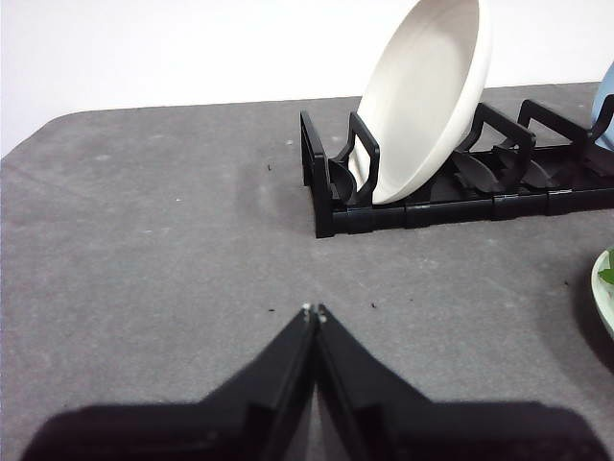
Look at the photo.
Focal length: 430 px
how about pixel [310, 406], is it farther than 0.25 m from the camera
no

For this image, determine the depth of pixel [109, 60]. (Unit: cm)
67.9 cm

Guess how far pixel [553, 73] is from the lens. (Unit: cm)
78.7 cm

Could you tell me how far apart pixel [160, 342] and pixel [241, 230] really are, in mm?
136 mm

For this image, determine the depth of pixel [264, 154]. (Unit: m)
0.541 m

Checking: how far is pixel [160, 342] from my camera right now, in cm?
28.3 cm

